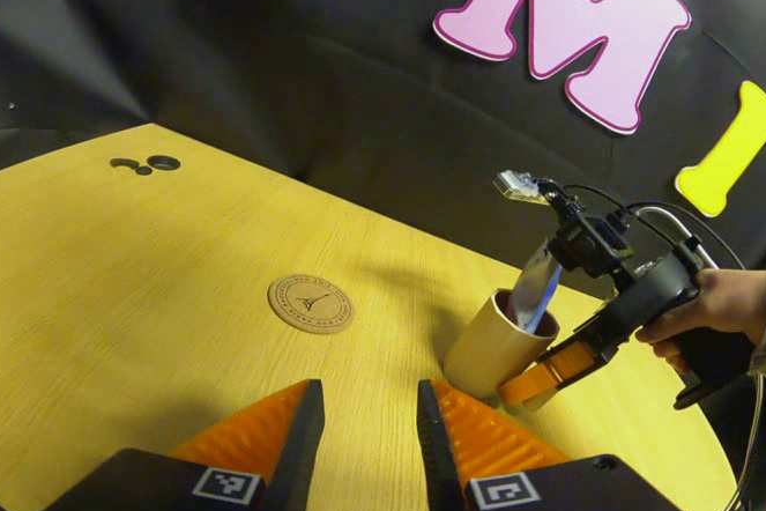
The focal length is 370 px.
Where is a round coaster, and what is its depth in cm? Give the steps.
Position in the image: (305, 297)
Edges: (269, 287), (351, 320)
Span in the image = sqrt((351 - 269)^2 + (320 - 287)^2) = 88 px
Real span: about 9.1 cm
Distance from the camera = focal length * real span / span in the image = 370 * 9.1 / 88 = 38.3 cm
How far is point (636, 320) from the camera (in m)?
0.203
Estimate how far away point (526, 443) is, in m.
0.091
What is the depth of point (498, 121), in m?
0.500
